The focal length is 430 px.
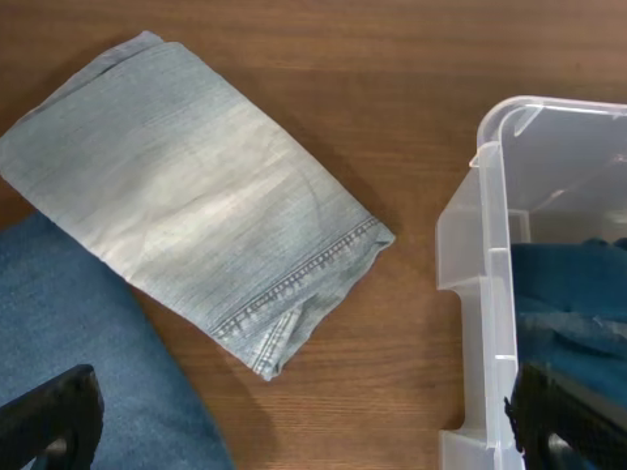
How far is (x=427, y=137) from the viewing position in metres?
0.375

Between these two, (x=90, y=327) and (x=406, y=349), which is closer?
(x=90, y=327)

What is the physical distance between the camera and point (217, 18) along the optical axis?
40.3cm

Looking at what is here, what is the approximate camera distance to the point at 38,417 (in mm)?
73

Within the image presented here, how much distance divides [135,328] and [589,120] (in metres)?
0.302

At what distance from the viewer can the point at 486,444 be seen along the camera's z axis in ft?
0.630

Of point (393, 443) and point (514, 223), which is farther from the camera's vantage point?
point (514, 223)

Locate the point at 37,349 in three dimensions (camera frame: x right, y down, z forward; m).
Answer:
(-0.175, 0.072, 0.264)

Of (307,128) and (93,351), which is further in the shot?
(307,128)

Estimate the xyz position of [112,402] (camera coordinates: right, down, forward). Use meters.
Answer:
(-0.125, 0.105, 0.261)

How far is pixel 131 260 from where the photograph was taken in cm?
28.4

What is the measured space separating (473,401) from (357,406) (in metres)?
0.083

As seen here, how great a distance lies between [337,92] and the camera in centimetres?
38.5

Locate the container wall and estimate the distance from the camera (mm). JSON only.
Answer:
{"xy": [481, 261], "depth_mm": 215}

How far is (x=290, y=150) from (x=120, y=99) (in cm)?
12.9

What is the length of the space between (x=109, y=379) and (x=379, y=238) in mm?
208

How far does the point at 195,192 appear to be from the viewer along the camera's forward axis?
0.999 feet

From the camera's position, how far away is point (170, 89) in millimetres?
321
